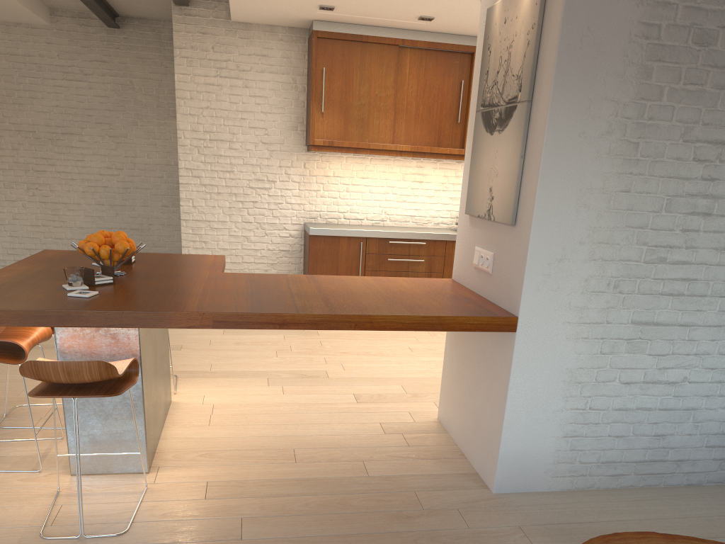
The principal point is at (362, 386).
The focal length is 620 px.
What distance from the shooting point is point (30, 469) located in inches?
122

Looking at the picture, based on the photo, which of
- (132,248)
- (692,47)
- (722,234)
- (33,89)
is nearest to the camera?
(692,47)

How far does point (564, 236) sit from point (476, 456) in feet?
4.12

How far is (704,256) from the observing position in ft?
9.50

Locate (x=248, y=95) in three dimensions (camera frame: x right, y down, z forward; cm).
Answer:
(-117, -300, 634)

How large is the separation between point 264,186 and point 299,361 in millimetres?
2589

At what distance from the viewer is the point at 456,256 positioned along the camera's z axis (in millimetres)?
3677

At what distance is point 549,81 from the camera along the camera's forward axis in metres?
2.53

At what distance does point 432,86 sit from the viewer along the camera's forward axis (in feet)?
20.5

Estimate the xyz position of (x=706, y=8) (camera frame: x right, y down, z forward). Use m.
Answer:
(1.40, -1.54, 2.52)

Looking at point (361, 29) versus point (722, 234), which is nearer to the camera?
point (722, 234)

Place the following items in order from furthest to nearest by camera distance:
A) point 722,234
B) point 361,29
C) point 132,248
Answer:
point 361,29
point 132,248
point 722,234

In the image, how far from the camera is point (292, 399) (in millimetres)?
4230

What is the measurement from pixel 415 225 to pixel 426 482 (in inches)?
178

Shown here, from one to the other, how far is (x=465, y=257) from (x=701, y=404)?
4.80 feet

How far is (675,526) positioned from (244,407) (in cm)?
257

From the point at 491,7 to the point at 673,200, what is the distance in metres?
1.33

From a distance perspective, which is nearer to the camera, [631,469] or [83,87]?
[631,469]

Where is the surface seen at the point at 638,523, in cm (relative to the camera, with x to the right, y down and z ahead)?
(132, 65, 295)

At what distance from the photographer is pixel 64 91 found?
737cm

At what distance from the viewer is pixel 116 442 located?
3054 millimetres

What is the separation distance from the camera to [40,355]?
4832mm

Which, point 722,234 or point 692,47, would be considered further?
point 722,234
